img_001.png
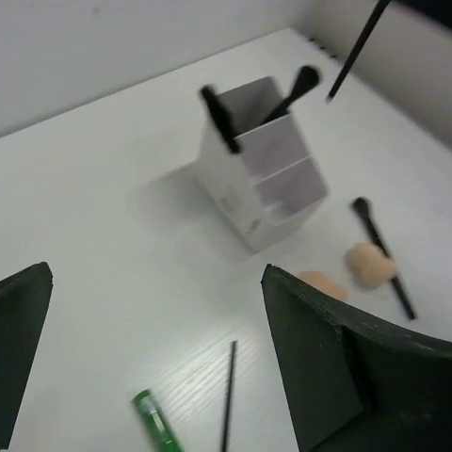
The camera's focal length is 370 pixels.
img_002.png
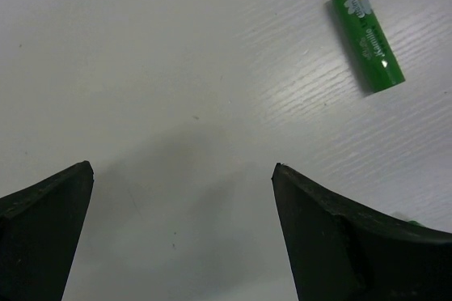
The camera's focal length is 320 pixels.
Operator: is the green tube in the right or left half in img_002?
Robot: right
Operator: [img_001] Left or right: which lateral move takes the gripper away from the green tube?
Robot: right
